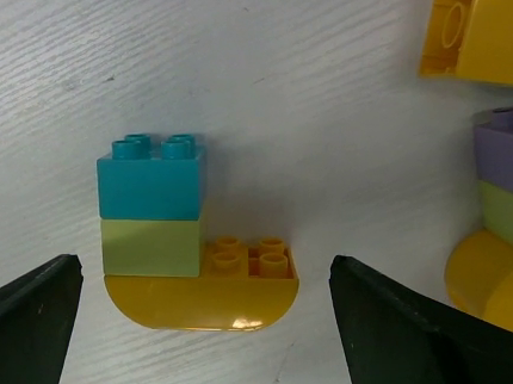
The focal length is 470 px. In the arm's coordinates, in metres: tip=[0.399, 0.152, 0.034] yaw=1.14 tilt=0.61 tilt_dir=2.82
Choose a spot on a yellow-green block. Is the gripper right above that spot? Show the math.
Yellow-green block: at (137, 247)
Going straight down, the gripper lands at: (204, 263)
Error right in the image ≈ -0.021 m
Error up in the image ≈ 0.007 m
Image right, in the arm's axes = (cos(yaw), sin(yaw)) = (cos(1.14), sin(1.14)) = (0.418, 0.909)
Image up, in the arm's axes = (-sin(yaw), cos(yaw)) = (-0.909, 0.418)
Move = error right × image right + error up × image up = -0.021 × (0.418, 0.909) + 0.007 × (-0.909, 0.418) = (-0.015, -0.016) m
Target = tip + move = (0.399, 0.152) + (-0.015, -0.016) = (0.384, 0.136) m
Distance to move = √((-0.015)² + (-0.016)²) = 0.022 m
Lined up (within 0.02 m)? 0.022 ≥ 0.02, so no
